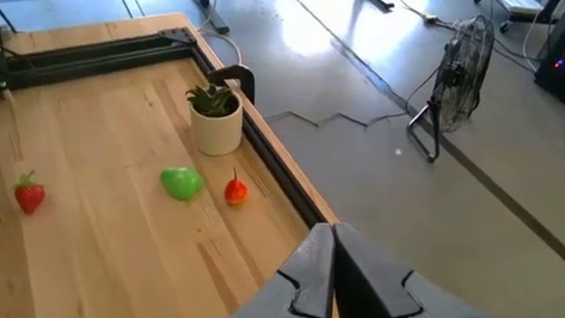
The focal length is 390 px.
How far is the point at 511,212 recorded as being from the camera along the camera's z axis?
1.720 metres

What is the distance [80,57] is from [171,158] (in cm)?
30.6

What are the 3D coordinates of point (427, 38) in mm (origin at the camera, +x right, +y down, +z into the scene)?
(1068, -886, 2824)

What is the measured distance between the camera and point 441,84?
5.730 ft

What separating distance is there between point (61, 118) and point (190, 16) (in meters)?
2.266

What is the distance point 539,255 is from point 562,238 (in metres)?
0.179

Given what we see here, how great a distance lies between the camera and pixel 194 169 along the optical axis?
0.572m

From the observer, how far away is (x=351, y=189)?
1.731 metres

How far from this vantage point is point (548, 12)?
9.718 ft

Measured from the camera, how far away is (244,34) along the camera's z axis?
8.582ft

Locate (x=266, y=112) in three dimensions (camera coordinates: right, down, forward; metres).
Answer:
(-0.080, -0.242, 2.062)

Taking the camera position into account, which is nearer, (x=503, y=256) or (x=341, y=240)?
(x=341, y=240)

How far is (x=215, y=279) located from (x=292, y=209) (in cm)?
14.1

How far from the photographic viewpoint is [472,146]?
2.018m

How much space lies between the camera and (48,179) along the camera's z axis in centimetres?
53.5

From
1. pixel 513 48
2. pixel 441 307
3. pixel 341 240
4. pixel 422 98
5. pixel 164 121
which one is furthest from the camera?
pixel 513 48

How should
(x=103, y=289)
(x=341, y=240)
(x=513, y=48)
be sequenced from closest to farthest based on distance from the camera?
1. (x=341, y=240)
2. (x=103, y=289)
3. (x=513, y=48)

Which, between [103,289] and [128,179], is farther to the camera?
[128,179]

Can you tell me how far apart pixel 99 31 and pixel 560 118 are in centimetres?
254.9

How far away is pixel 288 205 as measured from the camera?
1.773 ft

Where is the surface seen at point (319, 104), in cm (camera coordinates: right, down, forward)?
(20.8, -30.1, 215.3)

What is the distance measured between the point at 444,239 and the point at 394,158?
48.5 centimetres

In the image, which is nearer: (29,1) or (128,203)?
(128,203)
